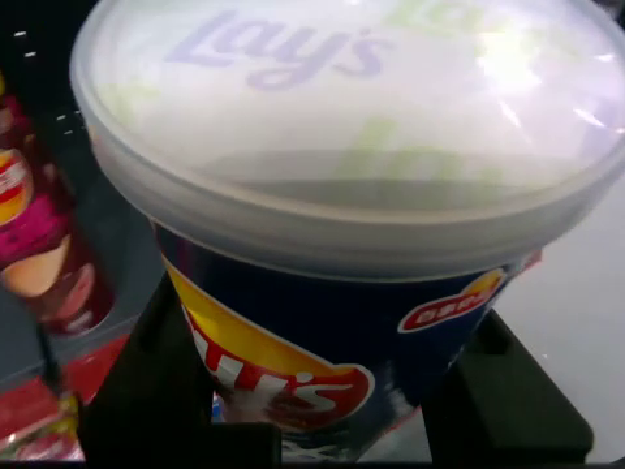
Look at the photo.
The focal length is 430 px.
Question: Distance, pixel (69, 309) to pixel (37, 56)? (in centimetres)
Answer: ~31 cm

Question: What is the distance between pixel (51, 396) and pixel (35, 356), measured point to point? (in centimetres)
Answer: ~3 cm

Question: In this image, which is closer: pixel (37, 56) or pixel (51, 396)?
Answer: Pixel (51, 396)

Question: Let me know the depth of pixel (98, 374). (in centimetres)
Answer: ~32 cm

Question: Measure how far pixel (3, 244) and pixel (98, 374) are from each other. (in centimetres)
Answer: ~13 cm

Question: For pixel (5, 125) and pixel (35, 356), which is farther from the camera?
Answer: Pixel (35, 356)

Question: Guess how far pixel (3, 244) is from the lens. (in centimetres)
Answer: ~25 cm

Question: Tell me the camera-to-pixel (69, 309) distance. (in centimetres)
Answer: ~30 cm

